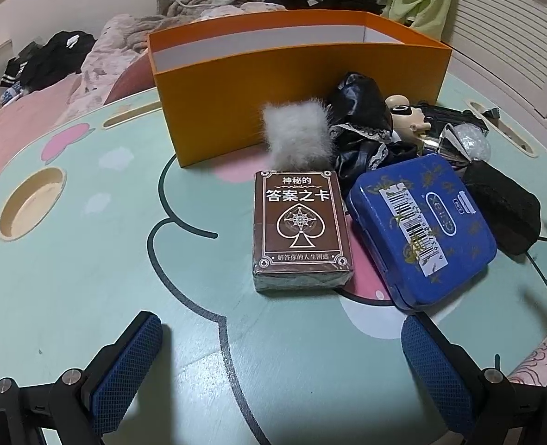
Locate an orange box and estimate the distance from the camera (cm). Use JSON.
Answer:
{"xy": [296, 76], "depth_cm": 15.7}

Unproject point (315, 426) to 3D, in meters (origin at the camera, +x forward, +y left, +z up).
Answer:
(0.090, -0.016, -0.079)

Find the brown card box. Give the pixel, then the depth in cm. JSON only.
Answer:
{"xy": [302, 229], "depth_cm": 12.1}

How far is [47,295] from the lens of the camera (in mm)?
125

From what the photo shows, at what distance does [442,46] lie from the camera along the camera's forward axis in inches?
7.13

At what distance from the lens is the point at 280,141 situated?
145mm

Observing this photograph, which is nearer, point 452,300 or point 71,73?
point 452,300

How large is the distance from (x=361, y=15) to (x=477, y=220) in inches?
10.14

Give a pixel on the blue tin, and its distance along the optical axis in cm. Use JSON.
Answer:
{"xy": [421, 229], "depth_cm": 11.4}

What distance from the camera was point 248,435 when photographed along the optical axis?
0.09 metres

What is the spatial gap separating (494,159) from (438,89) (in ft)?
0.26

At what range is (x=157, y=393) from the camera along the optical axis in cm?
9.9

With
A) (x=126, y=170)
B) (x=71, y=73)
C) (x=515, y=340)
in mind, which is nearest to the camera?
(x=515, y=340)

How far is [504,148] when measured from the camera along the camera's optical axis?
0.20 metres

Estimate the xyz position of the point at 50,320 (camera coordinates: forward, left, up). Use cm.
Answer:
(11.6, 12.4, -5.0)

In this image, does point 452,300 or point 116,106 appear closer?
point 452,300

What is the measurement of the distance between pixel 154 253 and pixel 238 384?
8.0 cm

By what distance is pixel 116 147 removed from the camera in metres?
0.20

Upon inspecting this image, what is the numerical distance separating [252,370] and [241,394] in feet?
0.04

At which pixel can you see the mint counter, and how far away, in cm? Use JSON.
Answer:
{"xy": [74, 294], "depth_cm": 12.6}

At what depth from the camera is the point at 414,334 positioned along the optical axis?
0.10 m
